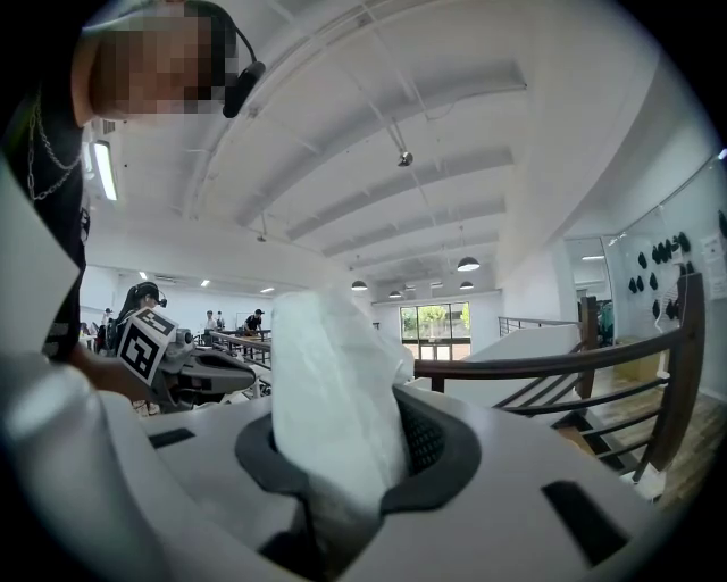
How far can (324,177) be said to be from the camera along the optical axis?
106.85 inches

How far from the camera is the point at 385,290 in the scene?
7.056m

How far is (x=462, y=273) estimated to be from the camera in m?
6.051

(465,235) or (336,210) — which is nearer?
(336,210)

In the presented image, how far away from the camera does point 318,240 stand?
203.29 inches

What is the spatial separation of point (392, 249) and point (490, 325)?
475.4 cm

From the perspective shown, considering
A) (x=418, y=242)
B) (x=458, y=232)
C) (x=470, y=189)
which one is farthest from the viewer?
(x=418, y=242)

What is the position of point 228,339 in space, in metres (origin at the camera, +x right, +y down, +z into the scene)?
(-1.965, 0.619, 2.129)

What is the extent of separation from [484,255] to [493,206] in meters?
2.491

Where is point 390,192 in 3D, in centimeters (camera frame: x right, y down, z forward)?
(55.4, -207.8, 308.4)

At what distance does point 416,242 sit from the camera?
5.211 metres

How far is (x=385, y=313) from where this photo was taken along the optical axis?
705.5cm

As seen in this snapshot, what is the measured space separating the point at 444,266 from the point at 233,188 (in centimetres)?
682.1

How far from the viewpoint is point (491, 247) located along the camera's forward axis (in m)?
4.876

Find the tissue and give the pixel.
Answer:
[331,387]

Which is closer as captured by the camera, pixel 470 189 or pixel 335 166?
pixel 335 166

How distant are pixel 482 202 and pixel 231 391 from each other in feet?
15.999

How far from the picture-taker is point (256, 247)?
438.4 centimetres
